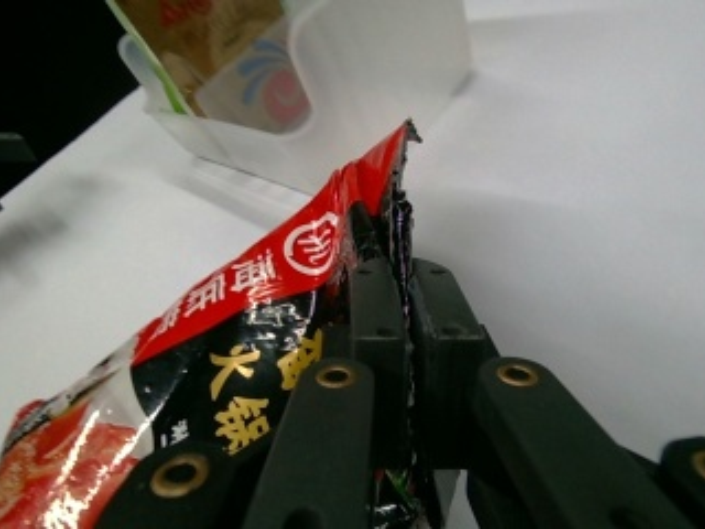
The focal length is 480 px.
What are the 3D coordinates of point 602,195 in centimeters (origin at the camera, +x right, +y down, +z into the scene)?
(9.9, -2.8, 18.8)

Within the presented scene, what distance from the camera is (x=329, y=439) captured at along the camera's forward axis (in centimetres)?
5.7

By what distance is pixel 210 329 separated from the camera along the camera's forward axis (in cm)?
13.3

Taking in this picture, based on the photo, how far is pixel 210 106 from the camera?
0.943 ft

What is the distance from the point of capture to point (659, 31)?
0.24 m

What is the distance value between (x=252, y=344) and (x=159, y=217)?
25.7 cm

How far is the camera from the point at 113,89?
1.25 m

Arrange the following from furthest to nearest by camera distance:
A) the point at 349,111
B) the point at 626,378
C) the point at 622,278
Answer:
the point at 349,111
the point at 622,278
the point at 626,378

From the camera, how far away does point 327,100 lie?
21.3cm

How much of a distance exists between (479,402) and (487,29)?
0.31 metres

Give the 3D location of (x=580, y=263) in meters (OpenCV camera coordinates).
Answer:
(0.083, 0.000, 0.173)

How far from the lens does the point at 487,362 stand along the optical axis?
0.240 feet

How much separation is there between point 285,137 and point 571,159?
12.9 cm

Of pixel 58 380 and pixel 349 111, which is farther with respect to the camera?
pixel 58 380

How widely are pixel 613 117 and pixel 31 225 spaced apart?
0.49 m

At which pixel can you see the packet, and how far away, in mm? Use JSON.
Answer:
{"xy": [256, 331], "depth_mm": 128}

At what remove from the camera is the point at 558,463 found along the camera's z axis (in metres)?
0.05

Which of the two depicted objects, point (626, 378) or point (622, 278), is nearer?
point (626, 378)
